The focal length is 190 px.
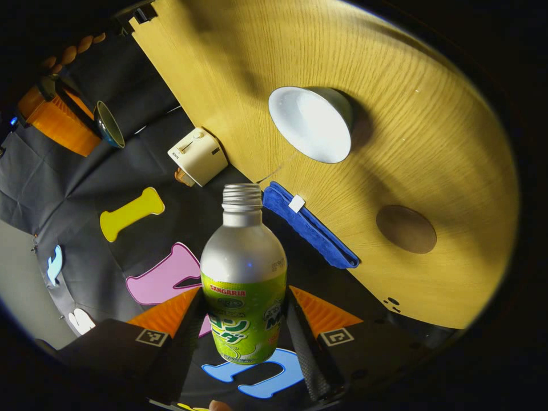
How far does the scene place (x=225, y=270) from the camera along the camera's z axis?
9.4 centimetres

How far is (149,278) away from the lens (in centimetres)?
52.2

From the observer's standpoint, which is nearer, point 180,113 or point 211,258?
point 211,258

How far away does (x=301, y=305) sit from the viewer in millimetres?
101

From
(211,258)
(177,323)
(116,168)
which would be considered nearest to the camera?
(177,323)

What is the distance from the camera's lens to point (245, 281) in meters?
0.093

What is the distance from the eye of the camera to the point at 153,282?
1.703ft

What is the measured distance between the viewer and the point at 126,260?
52.2 centimetres

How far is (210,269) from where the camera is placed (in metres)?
0.098

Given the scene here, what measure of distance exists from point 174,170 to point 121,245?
404 millimetres

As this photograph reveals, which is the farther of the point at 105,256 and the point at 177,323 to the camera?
the point at 105,256

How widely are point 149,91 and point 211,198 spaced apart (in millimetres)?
506

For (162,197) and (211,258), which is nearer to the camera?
(211,258)

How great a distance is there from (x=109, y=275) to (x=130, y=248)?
7.41 inches

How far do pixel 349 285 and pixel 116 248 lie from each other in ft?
2.916

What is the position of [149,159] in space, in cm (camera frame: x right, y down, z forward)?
(-42.7, -18.8, 52.0)

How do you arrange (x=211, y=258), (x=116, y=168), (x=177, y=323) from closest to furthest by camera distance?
(x=177, y=323), (x=211, y=258), (x=116, y=168)

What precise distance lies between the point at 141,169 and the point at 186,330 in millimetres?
652

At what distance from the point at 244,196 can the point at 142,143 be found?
2.108 ft

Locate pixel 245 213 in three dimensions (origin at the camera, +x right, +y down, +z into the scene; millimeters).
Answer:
(-16, 5, 107)

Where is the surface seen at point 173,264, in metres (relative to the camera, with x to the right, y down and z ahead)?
(-0.353, 0.239, 0.560)

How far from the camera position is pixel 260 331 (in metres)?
0.099

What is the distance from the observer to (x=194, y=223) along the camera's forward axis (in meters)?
0.623
